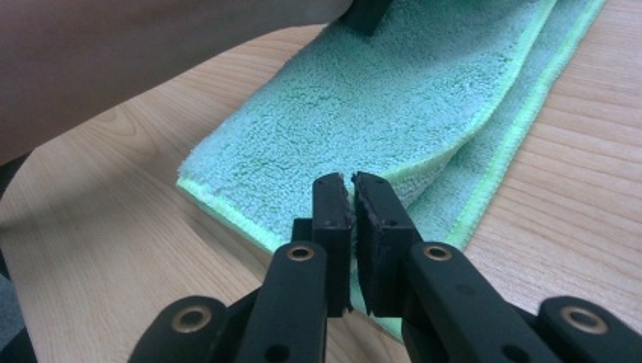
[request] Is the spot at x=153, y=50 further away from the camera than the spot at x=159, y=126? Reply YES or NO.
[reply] NO
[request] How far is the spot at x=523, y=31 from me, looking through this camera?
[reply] around 162 millimeters
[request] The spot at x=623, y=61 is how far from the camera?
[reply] around 153 millimeters
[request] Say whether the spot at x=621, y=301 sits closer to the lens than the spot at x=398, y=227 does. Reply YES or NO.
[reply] NO
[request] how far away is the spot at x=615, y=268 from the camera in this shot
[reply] around 102 millimeters
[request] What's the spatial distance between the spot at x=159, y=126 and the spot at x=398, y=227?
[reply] around 210 millimeters
